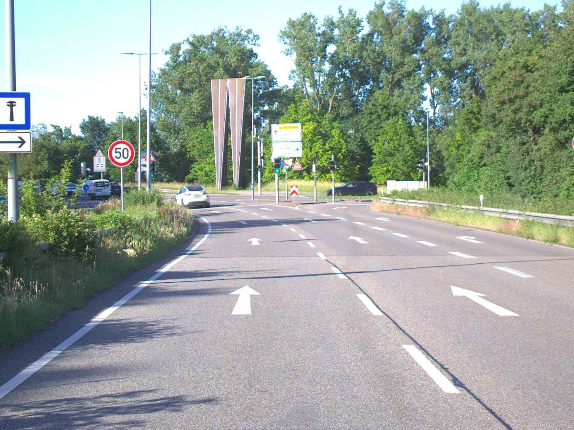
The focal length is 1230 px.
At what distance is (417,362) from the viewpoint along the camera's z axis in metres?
11.3

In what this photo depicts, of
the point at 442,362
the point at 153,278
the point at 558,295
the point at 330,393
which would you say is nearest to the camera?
the point at 330,393

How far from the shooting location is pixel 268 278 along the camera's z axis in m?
21.9

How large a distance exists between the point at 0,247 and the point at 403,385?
7.09 metres

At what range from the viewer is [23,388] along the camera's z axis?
9.63 m

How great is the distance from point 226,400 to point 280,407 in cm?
50

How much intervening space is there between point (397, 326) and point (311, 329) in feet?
3.49

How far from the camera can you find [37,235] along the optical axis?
56.4 ft

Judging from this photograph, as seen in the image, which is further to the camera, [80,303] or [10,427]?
[80,303]

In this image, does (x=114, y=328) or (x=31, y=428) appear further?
(x=114, y=328)

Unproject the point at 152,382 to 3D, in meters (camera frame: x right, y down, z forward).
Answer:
(-1.09, 1.36, 9.99)

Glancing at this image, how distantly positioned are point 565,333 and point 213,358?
4.38 m

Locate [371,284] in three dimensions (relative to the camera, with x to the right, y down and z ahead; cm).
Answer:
(141, 115, 2053)

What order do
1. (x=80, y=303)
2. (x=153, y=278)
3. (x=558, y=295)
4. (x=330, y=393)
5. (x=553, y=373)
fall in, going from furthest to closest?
(x=153, y=278), (x=558, y=295), (x=80, y=303), (x=553, y=373), (x=330, y=393)

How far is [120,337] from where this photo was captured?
13.1 m

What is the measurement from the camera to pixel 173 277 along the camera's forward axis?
22.0m

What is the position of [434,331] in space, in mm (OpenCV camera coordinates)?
(1658, 1304, 13845)

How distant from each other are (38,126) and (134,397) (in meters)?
10.4

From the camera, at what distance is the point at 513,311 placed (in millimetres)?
16212

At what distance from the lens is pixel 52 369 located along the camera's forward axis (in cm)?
1077

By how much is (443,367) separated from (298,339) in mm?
2400

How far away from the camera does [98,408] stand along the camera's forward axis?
8.79m
